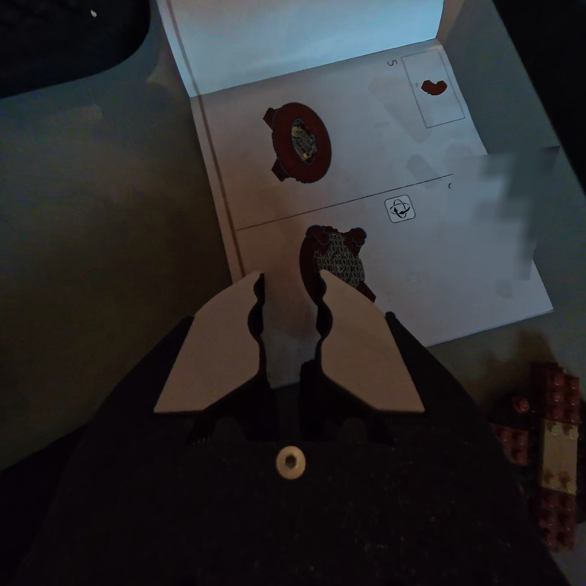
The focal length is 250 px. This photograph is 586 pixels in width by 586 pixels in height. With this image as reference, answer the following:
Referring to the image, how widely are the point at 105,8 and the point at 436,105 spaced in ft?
0.747

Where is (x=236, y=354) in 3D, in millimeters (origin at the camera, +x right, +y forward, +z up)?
(-18, 78, -19)

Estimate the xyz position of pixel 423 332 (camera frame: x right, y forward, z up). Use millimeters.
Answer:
(76, 142, -23)

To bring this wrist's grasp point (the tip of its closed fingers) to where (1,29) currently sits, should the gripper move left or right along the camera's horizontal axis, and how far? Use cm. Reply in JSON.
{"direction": "left", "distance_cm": 18.6}

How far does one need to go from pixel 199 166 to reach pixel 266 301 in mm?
99

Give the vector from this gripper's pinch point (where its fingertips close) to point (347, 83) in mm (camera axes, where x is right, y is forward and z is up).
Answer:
(39, 24, 132)

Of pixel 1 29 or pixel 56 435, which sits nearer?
pixel 56 435

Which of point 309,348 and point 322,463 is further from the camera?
point 309,348

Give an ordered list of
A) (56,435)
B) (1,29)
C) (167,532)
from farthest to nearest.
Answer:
1. (1,29)
2. (56,435)
3. (167,532)

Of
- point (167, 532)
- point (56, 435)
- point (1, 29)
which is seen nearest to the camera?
point (167, 532)

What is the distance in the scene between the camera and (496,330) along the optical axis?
14.2 cm

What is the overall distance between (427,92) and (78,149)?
235 mm

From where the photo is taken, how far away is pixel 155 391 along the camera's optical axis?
6.7 cm

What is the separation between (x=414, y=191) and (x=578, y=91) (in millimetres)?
106

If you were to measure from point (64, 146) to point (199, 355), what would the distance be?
0.617 feet

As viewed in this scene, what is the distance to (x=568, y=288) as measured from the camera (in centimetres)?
14.5

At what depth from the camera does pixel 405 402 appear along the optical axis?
65 mm

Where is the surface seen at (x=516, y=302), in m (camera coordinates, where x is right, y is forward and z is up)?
(0.131, 0.144, -0.006)

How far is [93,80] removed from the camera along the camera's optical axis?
0.558ft

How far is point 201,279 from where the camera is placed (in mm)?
148

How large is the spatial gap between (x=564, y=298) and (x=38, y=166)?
33.6cm

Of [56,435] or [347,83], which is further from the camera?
[347,83]

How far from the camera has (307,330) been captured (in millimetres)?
143

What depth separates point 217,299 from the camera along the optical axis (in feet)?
0.338

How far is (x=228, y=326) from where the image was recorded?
0.089 meters

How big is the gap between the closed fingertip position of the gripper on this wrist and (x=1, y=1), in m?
0.263

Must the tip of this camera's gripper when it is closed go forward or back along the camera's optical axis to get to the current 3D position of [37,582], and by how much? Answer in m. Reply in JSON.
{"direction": "back", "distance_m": 0.105}
